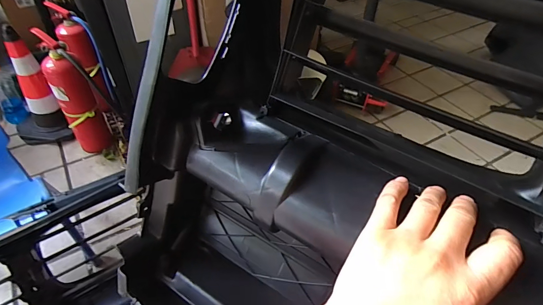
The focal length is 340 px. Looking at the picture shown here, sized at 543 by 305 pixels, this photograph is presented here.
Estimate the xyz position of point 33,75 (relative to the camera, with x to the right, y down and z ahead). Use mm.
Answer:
(-965, -313, 1318)

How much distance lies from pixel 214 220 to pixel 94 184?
0.57 metres

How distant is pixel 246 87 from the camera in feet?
1.40

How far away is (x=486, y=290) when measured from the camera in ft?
0.78

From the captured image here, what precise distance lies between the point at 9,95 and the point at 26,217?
98.1cm

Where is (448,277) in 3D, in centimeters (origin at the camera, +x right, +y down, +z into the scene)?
(12.2, 8.6, 23.9)

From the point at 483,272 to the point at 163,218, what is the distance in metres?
0.36

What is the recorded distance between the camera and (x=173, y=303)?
0.49 metres

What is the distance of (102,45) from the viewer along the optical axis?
1.23 meters

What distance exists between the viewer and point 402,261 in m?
0.25

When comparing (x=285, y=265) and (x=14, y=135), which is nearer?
(x=285, y=265)

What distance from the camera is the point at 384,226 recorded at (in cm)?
27.5

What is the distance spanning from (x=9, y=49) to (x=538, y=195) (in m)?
1.57

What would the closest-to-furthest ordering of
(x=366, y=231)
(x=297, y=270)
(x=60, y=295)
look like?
1. (x=366, y=231)
2. (x=297, y=270)
3. (x=60, y=295)

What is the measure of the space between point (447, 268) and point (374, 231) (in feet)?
0.18

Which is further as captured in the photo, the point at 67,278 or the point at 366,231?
the point at 67,278

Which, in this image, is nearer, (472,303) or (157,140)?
(472,303)

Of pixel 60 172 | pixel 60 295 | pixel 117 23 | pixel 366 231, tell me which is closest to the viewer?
pixel 366 231

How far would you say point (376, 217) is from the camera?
28.4cm

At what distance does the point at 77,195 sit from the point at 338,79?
3.983 feet

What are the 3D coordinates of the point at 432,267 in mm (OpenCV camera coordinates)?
(113, 81, 243)

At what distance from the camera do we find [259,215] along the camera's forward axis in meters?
0.34

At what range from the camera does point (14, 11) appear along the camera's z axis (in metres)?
1.71
